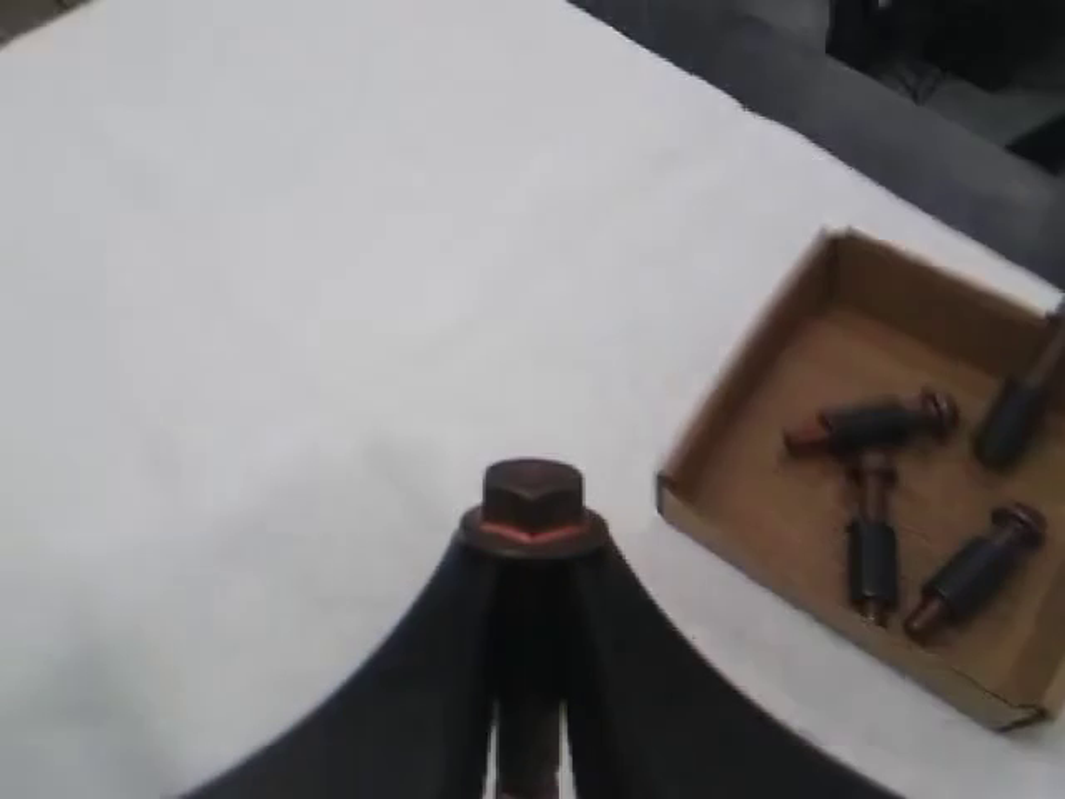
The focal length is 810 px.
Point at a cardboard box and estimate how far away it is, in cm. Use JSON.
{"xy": [867, 320], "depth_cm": 39.8}
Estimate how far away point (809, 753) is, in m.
0.067
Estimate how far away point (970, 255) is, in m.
0.415
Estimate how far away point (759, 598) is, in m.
0.336
